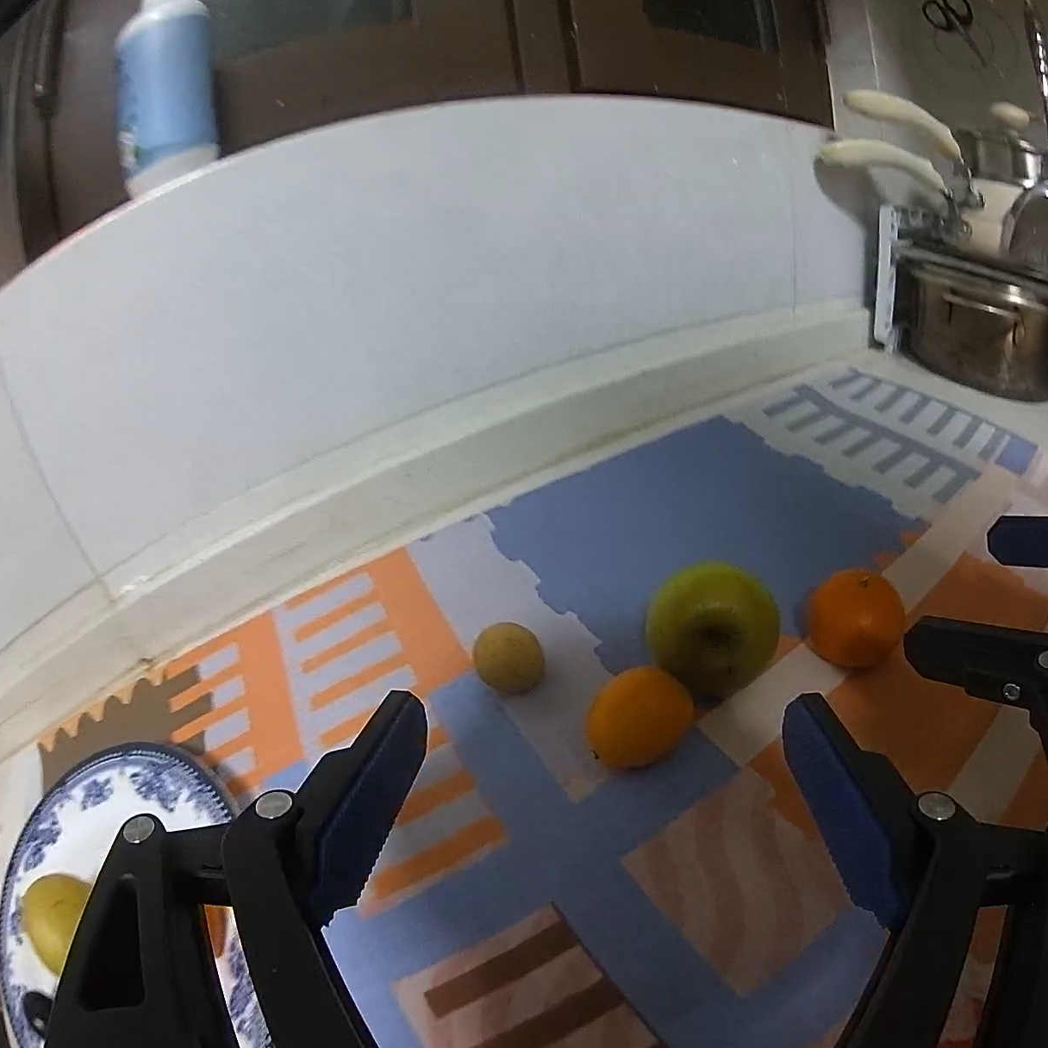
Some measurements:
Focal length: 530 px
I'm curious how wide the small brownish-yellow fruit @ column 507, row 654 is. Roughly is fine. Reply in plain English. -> Side to side, the width of the small brownish-yellow fruit @ column 507, row 654 is about 27mm.
